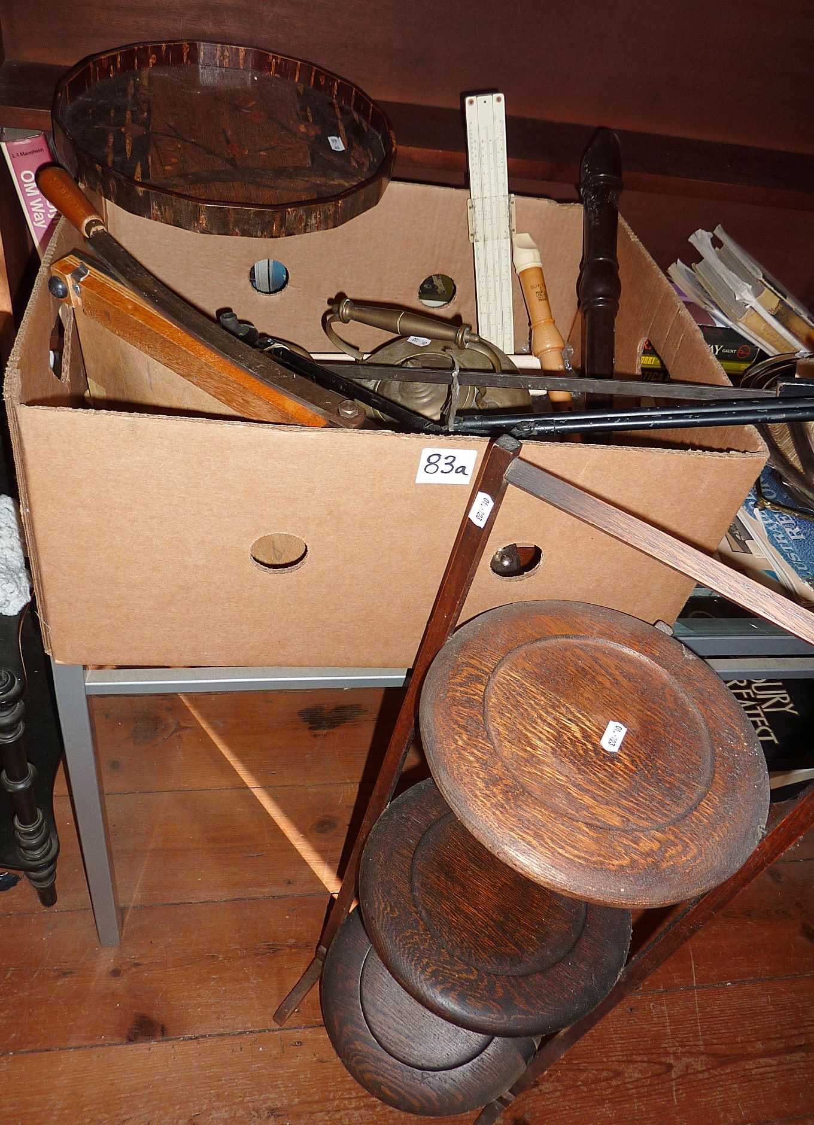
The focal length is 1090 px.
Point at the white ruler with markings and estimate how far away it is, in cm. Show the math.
Pixel: (491, 217)
Opposite edges: (484, 93), (502, 350)
Size in pixels = √((502 − 484)² + (350 − 93)²) = 258 px
True size ≈ 24.0 cm
Depth = focal length × true size ÷ size in pixels = 1090 × 24.0 ÷ 258 = 101.4 cm
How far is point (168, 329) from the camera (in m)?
0.711
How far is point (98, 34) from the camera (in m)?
1.023
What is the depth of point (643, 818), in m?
0.662
